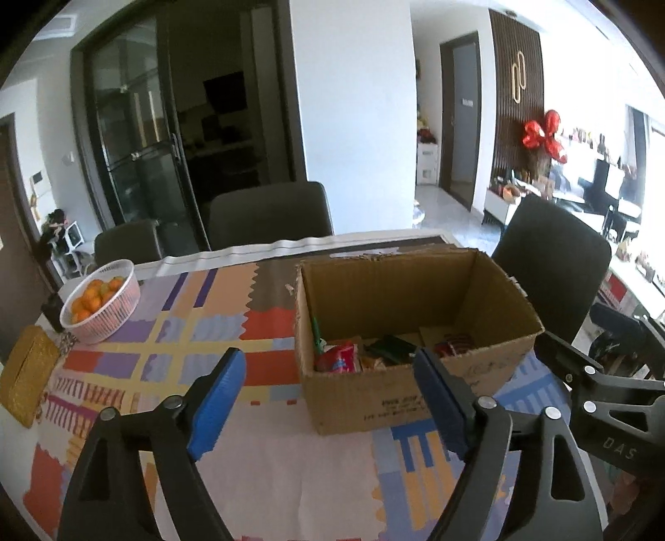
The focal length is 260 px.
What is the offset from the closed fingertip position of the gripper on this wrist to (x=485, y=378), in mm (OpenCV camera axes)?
(156, 60, 77)

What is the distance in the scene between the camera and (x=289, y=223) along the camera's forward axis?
2.394 ft

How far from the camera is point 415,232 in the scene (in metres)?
0.644

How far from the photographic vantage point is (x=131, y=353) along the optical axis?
14.57 inches

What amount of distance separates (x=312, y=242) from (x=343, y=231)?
87.4cm

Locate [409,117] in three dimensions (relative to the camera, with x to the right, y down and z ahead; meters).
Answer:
(0.414, -0.854, 1.077)

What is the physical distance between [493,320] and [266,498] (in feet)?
1.121

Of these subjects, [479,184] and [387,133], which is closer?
[387,133]

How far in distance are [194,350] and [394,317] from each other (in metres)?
0.327

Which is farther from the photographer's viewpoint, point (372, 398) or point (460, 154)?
point (460, 154)

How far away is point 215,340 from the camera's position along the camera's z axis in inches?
15.62

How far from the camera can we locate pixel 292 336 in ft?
1.305

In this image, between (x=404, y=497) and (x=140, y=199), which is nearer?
(x=404, y=497)

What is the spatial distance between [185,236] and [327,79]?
133.9cm

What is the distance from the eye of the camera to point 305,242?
63.3 cm

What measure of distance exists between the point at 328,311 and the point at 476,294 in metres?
0.201

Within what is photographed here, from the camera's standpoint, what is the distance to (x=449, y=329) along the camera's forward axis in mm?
365

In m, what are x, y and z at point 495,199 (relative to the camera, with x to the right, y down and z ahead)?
(1.522, -0.768, 1.901)

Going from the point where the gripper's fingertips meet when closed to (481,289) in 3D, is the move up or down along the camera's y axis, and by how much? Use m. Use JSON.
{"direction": "up", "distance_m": 0.027}

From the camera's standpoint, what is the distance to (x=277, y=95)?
1072 mm

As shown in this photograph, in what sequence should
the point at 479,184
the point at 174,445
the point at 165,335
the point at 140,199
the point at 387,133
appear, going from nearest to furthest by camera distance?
the point at 174,445
the point at 165,335
the point at 387,133
the point at 140,199
the point at 479,184

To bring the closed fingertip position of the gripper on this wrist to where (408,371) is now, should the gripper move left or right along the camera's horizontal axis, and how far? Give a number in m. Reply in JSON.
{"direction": "right", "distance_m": 0.059}

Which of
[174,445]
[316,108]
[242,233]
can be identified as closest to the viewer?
[174,445]

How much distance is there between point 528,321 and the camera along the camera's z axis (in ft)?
0.657

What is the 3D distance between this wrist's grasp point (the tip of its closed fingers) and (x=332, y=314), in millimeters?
202

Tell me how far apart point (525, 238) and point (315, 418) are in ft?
2.537

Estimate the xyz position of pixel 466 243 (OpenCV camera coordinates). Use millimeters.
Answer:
(1182, -342, 1973)
